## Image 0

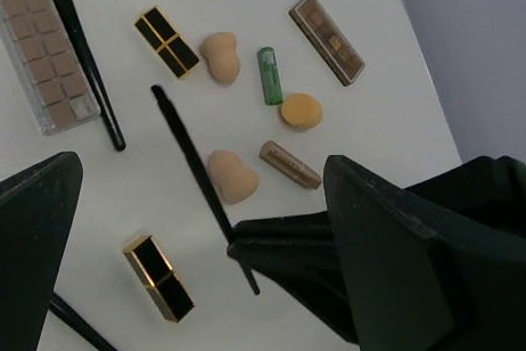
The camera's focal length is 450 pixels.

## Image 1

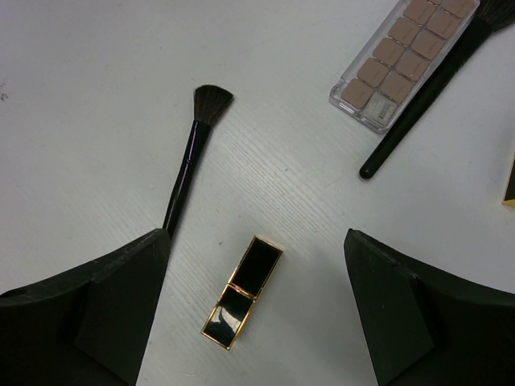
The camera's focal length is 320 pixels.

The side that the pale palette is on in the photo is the right.
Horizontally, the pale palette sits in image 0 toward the left.
